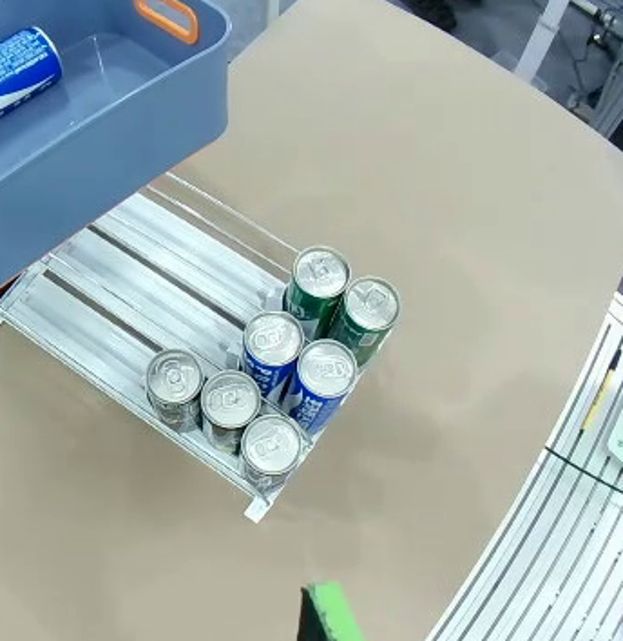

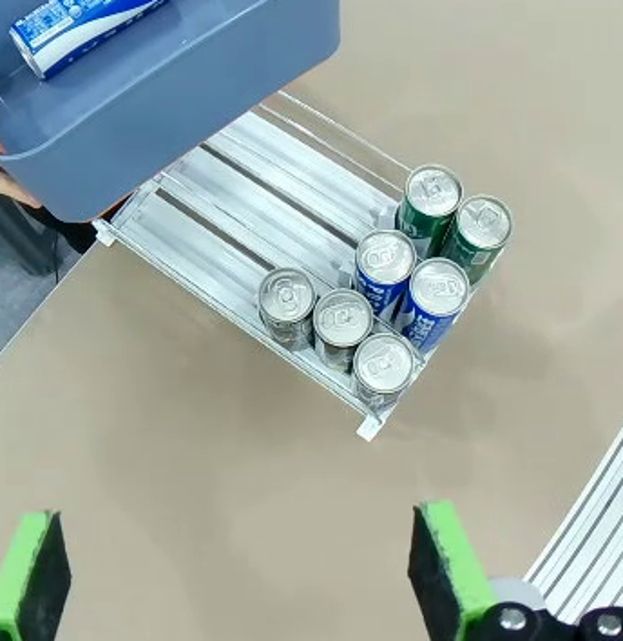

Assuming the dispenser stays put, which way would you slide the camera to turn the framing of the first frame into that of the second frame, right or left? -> left
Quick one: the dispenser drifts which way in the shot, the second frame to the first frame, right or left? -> left
